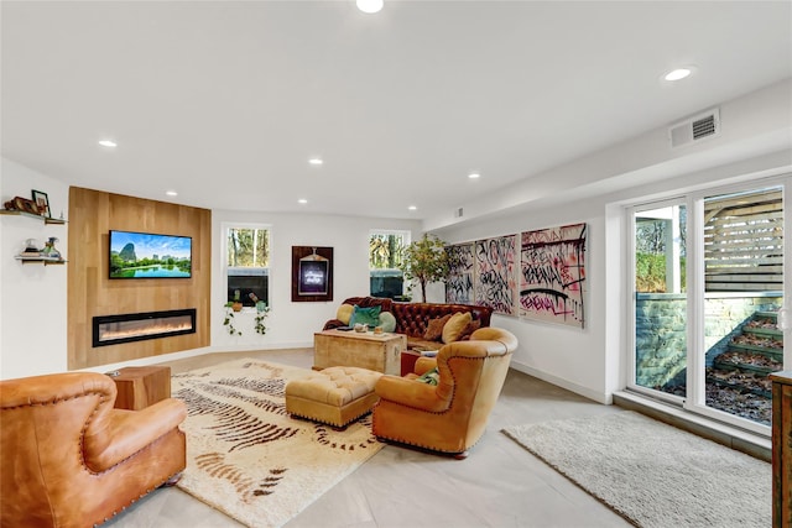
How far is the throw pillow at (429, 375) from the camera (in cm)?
296.4
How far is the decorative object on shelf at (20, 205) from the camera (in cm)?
373.8
